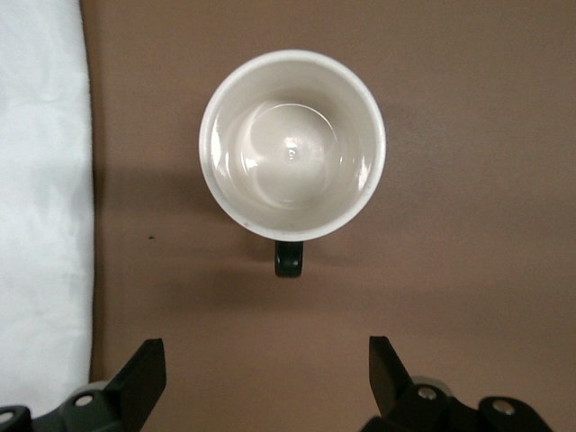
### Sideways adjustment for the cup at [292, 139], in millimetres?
Right 14 mm.

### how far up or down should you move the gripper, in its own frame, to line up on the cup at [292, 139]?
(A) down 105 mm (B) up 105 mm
B

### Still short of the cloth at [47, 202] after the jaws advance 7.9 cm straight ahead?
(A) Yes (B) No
A

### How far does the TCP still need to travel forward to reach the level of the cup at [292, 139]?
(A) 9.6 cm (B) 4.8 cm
A

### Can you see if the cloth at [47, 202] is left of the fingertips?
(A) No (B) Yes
B

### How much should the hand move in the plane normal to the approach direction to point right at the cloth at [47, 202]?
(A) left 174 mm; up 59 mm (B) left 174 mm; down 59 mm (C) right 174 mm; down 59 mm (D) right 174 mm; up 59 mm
A

